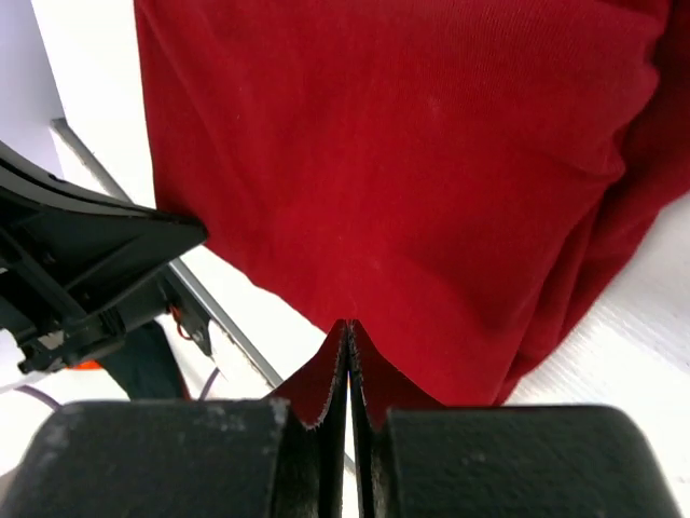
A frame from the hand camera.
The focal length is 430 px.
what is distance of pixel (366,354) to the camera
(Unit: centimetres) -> Estimated at 10.6 cm.
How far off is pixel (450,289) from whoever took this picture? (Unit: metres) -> Its depth is about 0.159 m.
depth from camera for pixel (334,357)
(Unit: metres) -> The depth is 0.104 m.
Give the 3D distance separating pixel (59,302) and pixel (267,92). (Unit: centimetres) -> My estimate is 15.3 cm.
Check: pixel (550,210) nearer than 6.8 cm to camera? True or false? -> false
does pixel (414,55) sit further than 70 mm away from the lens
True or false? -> true
